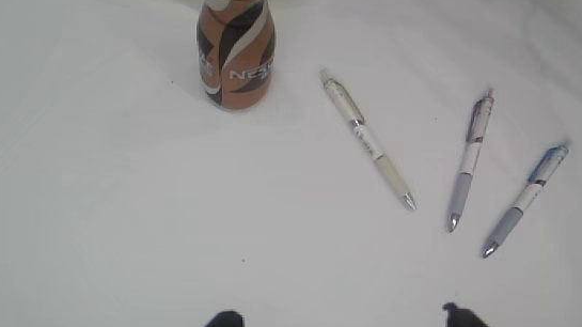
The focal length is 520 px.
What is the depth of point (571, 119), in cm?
51.5
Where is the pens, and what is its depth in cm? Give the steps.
Pixel: (368, 142)
Edge pixels: (322, 70), (415, 209)
Size in pixels = √((415 - 322)² + (209 - 70)²) = 167 px
Physical size ≈ 15.0 cm
Depth = focal length · physical size / size in pixels = 520 · 15.0 / 167 = 46.7 cm
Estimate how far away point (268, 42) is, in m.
0.38
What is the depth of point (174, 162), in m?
0.43
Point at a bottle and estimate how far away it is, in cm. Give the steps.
Pixel: (236, 40)
Edge pixels: (197, 40), (274, 40)
Size in pixels = 274 - 197 = 77 px
Physical size ≈ 5.5 cm
Depth = focal length · physical size / size in pixels = 520 · 5.5 / 77 = 37.1 cm
